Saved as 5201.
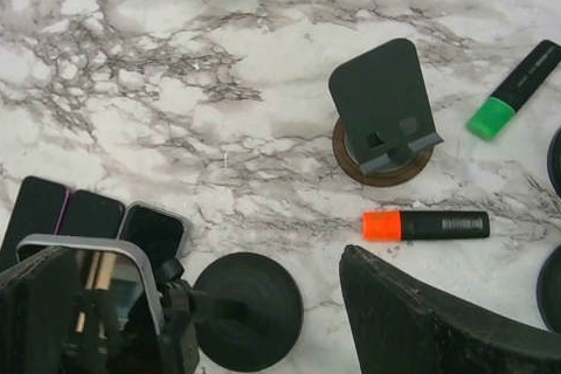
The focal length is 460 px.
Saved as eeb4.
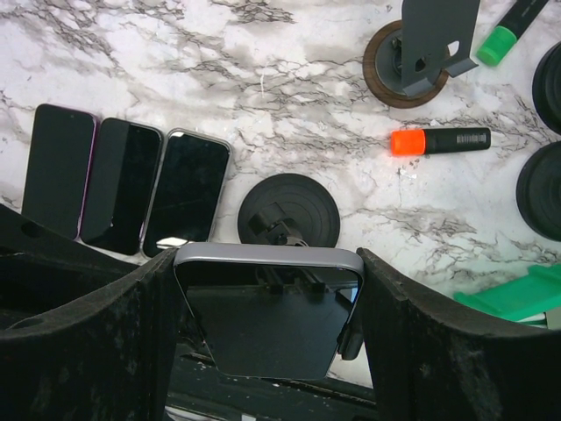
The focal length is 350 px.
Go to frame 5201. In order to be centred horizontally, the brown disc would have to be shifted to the left.
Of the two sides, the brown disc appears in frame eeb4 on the right.
